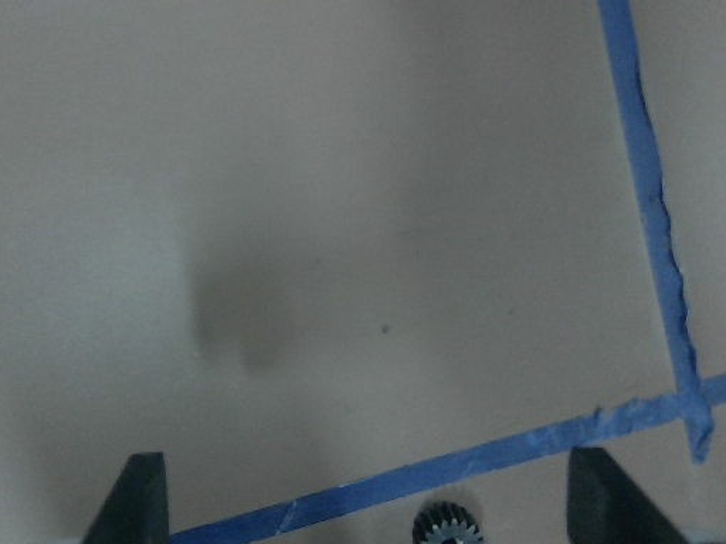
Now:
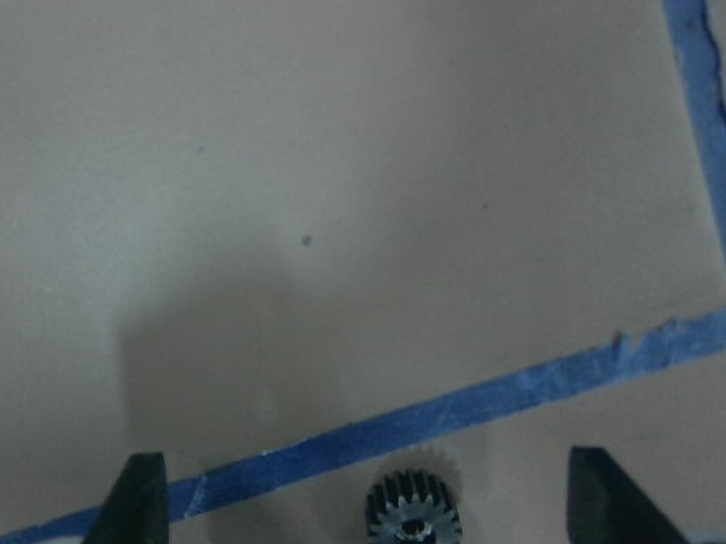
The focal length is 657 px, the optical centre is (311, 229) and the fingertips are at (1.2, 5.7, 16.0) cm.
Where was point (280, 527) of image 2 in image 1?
out of view
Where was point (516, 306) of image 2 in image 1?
[525, 381]
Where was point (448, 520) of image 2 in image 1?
[476, 539]
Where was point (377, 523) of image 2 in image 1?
[425, 540]
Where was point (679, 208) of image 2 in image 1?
[641, 321]
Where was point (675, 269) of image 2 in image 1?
[635, 362]
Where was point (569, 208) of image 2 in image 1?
[563, 315]
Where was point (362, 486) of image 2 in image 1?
[411, 514]
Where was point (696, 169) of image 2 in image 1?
[653, 295]
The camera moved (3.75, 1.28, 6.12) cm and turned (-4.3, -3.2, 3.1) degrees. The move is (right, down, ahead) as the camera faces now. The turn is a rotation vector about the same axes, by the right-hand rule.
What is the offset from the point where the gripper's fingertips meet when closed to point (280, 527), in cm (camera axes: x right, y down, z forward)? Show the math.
Same point in image 1: out of view, so can't triangulate
Estimated depth ≈ 16.3 cm
Right of the camera = (x − centre x) × depth ÷ focal length = (280 − 311) × 16.3 ÷ 657 = -0.8 cm
Down from the camera = (y − centre y) × depth ÷ focal length = (527 − 229) × 16.3 ÷ 657 = 7.4 cm
Offset = (right, down, depth) − fingertips = (-0.8, 7.4, 16.3) − (1.2, 5.7, 16.0) = (-2.0, 1.7, 0.3) cm
Is that point where the fingertips would close? maybe
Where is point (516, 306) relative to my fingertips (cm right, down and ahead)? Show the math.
Same point in image 1: (525, 381)
Lens distortion: small
Without the rotation = (525, 381) rotated by (4.3, 3.2, -3.1) degrees = (570, 320)
Shift in x = 570 − 516 = 54 px
Pixels from centre = 570 − 311 = 259 px
Depth = (focal length × move right − pixels from centre × move ahead) ÷ shift = (657 × 3.75 − 259 × 6.12) ÷ 54 = (2463.75 − 1585.08) ÷ 54 = 878.67 ÷ 54 = 16.3 cm
Right of the camera = (x − centre x) × depth ÷ focal length = (516 − 311) × 16.3 ÷ 657 = 5.1 cm
Down from the camera = (y − centre y) × depth ÷ focal length = (306 − 229) × 16.3 ÷ 657 = 1.9 cm
Offset = (right, down, depth) − fingertips = (5.1, 1.9, 16.3) − (1.2, 5.7, 16.0) = (3.9, -3.8, 0.3) cm
Is that point where the fingertips would close? no
